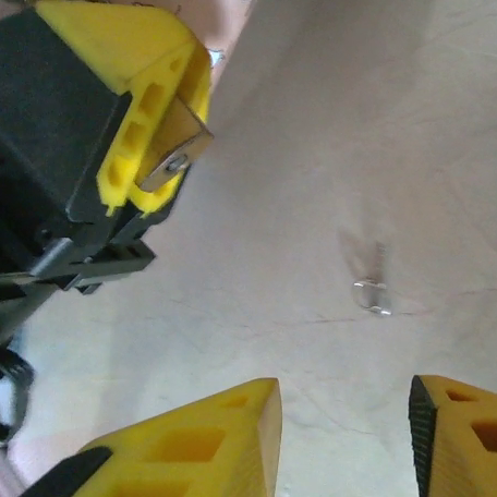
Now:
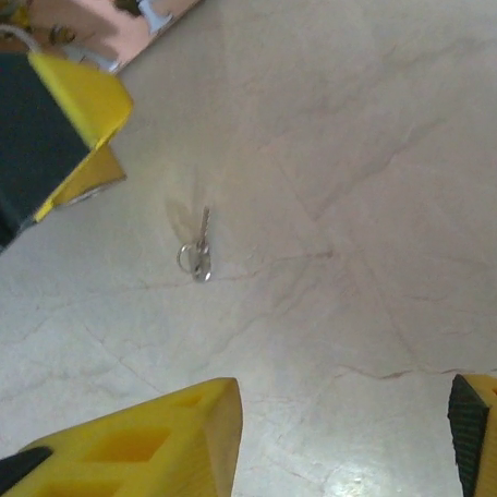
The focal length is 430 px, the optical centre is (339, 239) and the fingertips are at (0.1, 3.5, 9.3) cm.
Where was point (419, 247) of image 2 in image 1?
out of view
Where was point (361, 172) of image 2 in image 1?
out of view
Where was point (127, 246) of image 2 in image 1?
[307, 281]
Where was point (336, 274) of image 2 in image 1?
out of view
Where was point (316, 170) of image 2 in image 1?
out of view
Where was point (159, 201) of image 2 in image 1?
[333, 237]
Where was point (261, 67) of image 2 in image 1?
[427, 93]
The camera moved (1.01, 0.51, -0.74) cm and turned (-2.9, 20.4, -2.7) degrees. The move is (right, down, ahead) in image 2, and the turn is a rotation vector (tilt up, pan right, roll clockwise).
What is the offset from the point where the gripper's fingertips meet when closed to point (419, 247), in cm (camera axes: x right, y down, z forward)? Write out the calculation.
In image 1: out of view, so can't triangulate
Depth by eye ~ 16.5 cm
Right of the camera = (x - centre x) * depth / focal length = (419 - 339) * 16.5 / 430 = 3.1 cm
Down from the camera = (y - centre y) * depth / focal length = (247 - 239) * 16.5 / 430 = 0.3 cm
From the fingertips = (right, down, depth) - fingertips = (3.1, 0.3, 16.5) - (0.1, 3.5, 9.3) = (3.0, -3.2, 7.2) cm
Between the fingers? no
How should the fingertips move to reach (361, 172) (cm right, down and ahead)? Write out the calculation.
In image 1: out of view, so can't triangulate
Depth by eye ~ 17.4 cm
Right of the camera = (x - centre x) * depth / focal length = (361 - 339) * 17.4 / 430 = 0.9 cm
Down from the camera = (y - centre y) * depth / focal length = (172 - 239) * 17.4 / 430 = -2.7 cm
From the fingertips = (right, down, depth) - fingertips = (0.9, -2.7, 17.4) - (0.1, 3.5, 9.3) = (0.8, -6.2, 8.1) cm
Between the fingers? no
